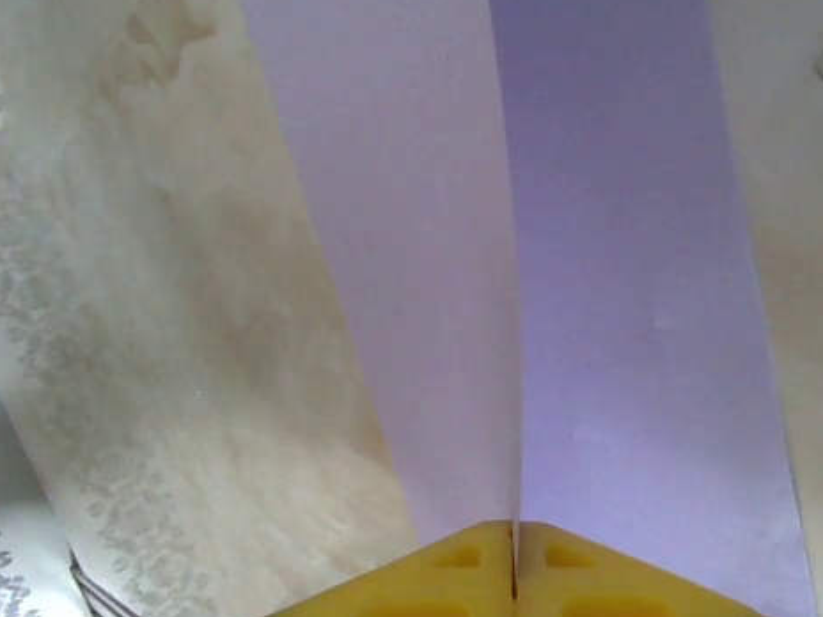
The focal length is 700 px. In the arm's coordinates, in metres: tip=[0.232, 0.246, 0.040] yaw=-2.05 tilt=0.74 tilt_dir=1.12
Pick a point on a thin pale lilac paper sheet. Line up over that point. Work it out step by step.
Thin pale lilac paper sheet: pixel (657, 460)
Where the gripper would land: (638, 446)
Error right in the image ≈ 0.003 m
Error up in the image ≈ -0.002 m
Image right, in the arm's axes = (cos(yaw), sin(yaw)) = (cos(-2.05), sin(-2.05)) = (-0.461, -0.887)
Image up, in the arm's axes = (-sin(yaw), cos(yaw)) = (0.887, -0.461)
Move = error right × image right + error up × image up = 0.003 × (-0.461, -0.887) + (-0.002) × (0.887, -0.461) = (-0.003, -0.002) m
New position = tip + move = (0.232, 0.246) + (-0.003, -0.002) = (0.229, 0.244) m
Distance to move = √((-0.003)² + (-0.002)²) = 0.004 m
Lined up before moving (within 0.02 m)? 0.004 < 0.02, so yes
